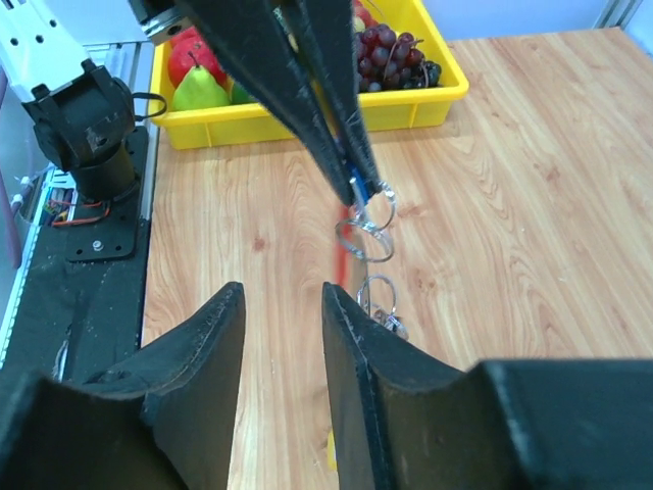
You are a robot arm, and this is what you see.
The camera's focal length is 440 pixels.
depth of point [160, 285] ... 42 centimetres.
Euclidean point [160, 285]–point [595, 128] ... 56 centimetres.
lens-to-point [414, 365] distance ... 8 centimetres.
point [369, 335] depth from viewpoint ... 10 centimetres.
nearer item, point [492, 324] vs point [595, 128] ... Point [492, 324].
larger camera distance point [203, 438] or point [352, 104] ... Point [352, 104].
point-to-point distance point [352, 104]–point [203, 438] ... 10 centimetres.
